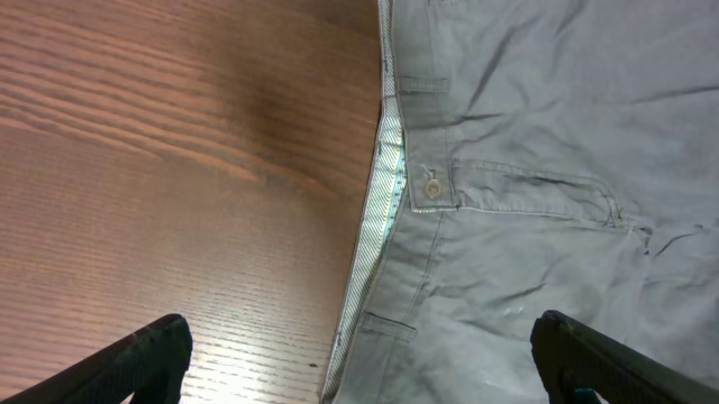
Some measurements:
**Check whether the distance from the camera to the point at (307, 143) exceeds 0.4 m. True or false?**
False

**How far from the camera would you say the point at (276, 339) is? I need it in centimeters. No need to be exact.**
~28 cm

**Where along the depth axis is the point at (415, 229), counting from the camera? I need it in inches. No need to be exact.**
~12 in

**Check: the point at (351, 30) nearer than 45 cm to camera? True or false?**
True

